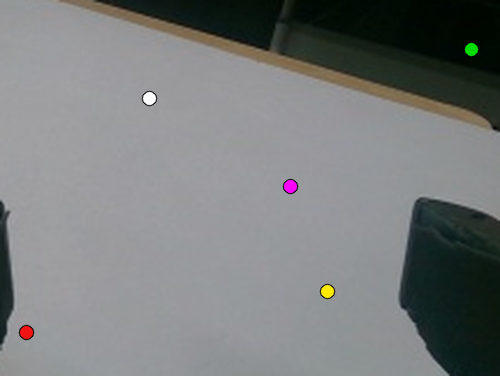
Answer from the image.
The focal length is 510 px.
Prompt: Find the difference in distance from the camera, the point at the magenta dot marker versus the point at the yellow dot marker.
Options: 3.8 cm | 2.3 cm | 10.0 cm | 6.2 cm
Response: 6.2 cm

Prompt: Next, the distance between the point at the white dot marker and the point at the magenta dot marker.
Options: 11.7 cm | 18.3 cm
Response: 11.7 cm

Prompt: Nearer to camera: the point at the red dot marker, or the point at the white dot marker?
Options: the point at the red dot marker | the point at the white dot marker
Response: the point at the red dot marker

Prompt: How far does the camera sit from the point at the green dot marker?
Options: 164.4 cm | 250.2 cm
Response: 164.4 cm

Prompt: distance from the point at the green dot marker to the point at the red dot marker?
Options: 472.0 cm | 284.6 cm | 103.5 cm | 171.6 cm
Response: 171.6 cm

